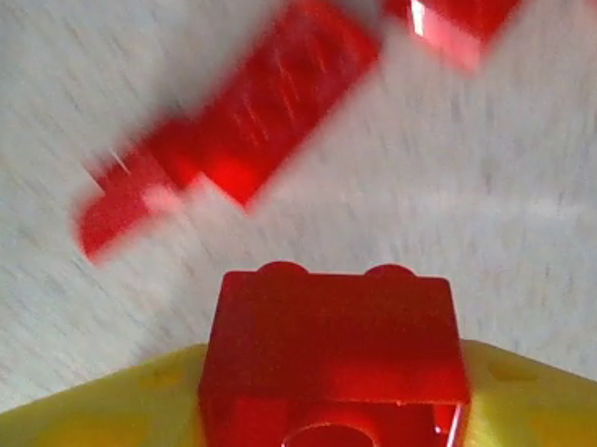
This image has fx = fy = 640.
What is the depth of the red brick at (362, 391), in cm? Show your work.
Actual size ≈ 3.1 cm
Opposite edges: (199, 391), (467, 391)
Size in the image = 467 − 199 = 268 px
Distance = focal length × actual size ÷ size in the image = 640 × 3.1 ÷ 268 = 7.4 cm
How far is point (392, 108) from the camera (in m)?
0.197
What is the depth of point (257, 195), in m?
0.194
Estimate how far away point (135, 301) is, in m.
0.252
